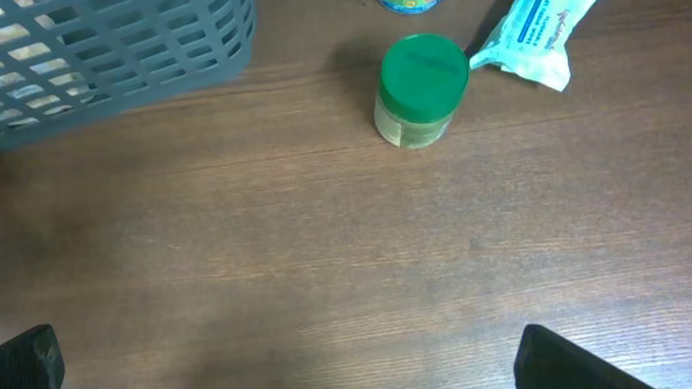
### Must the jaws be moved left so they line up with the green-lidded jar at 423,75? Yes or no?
no

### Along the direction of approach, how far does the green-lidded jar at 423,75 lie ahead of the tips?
26.8 cm

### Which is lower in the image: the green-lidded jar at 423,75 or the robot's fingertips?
the robot's fingertips

